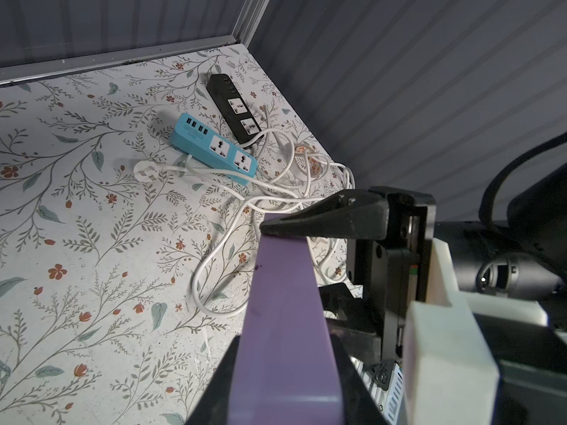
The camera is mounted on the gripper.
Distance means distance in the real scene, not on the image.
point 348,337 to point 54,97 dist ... 486 millimeters
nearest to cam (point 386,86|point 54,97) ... Point 54,97
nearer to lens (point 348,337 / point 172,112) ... Point 348,337
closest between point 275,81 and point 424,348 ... Point 424,348
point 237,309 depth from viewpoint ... 385 millimeters
